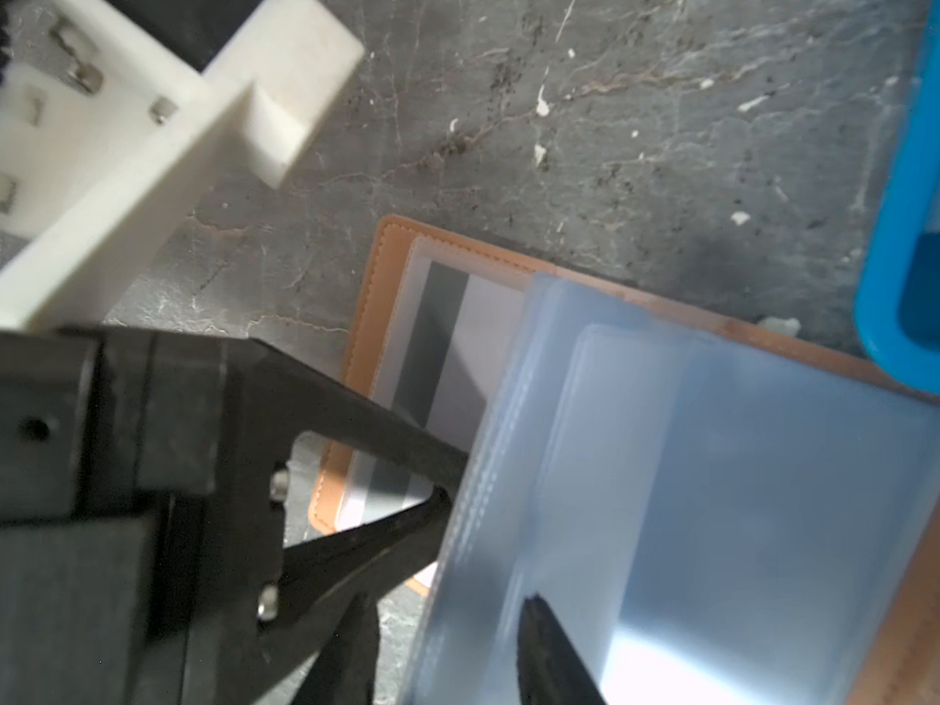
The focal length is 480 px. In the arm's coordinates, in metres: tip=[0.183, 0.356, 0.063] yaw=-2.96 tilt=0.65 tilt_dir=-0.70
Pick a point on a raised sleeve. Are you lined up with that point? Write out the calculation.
Raised sleeve: at (721, 508)
Where the gripper would land if lowered vertically: (456, 618)
Gap right in the picture ≈ 0.048 m
Gap up in the picture ≈ 0.014 m
Picture right, in the arm's axes = (cos(yaw), sin(yaw)) = (cos(-2.96), sin(-2.96)) = (-0.984, -0.181)
Picture up, in the arm's axes = (-sin(yaw), cos(yaw)) = (0.181, -0.984)
Move = gap right × picture right + gap up × picture up = 0.048 × (-0.984, -0.181) + 0.014 × (0.181, -0.984) = (-0.045, -0.022) m
Target = tip + move = (0.183, 0.356) + (-0.045, -0.022) = (0.138, 0.334) m
Length of the move = √((-0.045)² + (-0.022)²) = 0.050 m
Lined up (within 0.02 m)? 0.050 ≥ 0.02, so no
